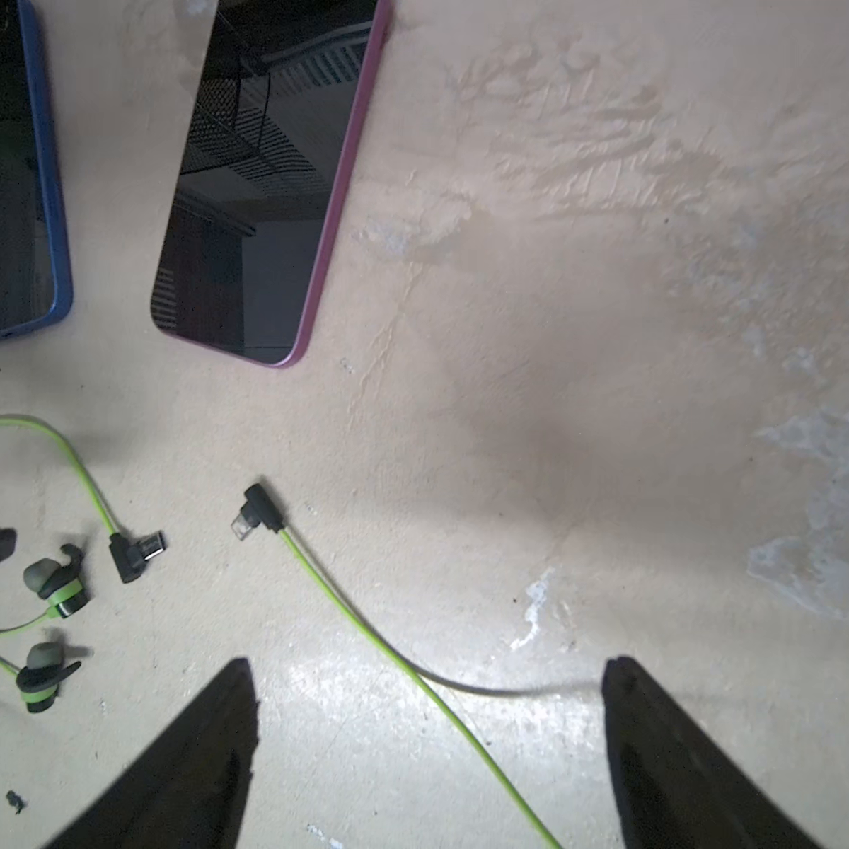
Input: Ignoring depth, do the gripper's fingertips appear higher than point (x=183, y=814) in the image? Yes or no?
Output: Yes
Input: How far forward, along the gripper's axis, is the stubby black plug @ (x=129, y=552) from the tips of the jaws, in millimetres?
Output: 94 mm
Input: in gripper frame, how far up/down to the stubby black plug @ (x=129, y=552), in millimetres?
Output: Down: 50 mm
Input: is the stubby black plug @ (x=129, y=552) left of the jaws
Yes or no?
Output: Yes
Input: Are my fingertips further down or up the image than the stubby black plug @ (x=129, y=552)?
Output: Down
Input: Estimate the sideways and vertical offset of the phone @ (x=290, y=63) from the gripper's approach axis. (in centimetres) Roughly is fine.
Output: Left: 6 cm, up: 12 cm
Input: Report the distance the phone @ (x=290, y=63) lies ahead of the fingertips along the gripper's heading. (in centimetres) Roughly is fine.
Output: 17 cm
